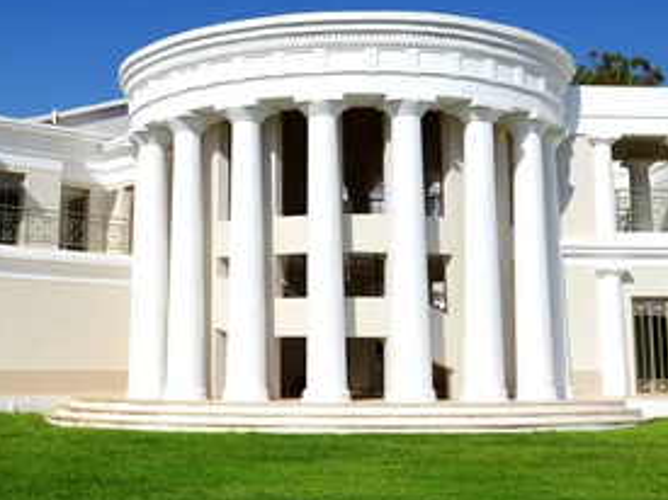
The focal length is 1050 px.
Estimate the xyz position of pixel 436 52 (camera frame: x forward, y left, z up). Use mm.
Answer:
(20327, -1963, 3823)

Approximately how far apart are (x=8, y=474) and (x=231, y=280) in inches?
355

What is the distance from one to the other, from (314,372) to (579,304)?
906 centimetres

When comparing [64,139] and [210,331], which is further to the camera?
[64,139]

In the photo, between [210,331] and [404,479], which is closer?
[404,479]

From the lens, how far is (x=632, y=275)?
26.1 metres

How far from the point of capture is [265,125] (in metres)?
21.4

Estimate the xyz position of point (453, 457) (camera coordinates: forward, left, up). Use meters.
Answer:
(14.10, -1.56, -2.72)

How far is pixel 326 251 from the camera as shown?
772 inches

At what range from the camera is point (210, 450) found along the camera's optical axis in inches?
569

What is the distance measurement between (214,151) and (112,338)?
7.28m

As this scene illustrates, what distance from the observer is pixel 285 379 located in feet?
81.1

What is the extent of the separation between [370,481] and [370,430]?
6253mm

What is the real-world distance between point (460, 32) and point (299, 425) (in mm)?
8118

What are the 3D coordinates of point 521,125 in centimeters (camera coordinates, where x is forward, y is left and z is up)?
(2185, -384, 258)

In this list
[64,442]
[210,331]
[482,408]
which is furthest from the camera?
[210,331]

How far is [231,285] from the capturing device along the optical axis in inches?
792

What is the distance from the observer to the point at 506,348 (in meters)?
22.2

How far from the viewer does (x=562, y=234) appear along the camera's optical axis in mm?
26162

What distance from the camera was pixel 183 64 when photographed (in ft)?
69.7

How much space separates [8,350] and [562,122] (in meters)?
14.1

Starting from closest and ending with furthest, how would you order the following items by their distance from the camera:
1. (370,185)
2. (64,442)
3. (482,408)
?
(64,442)
(482,408)
(370,185)
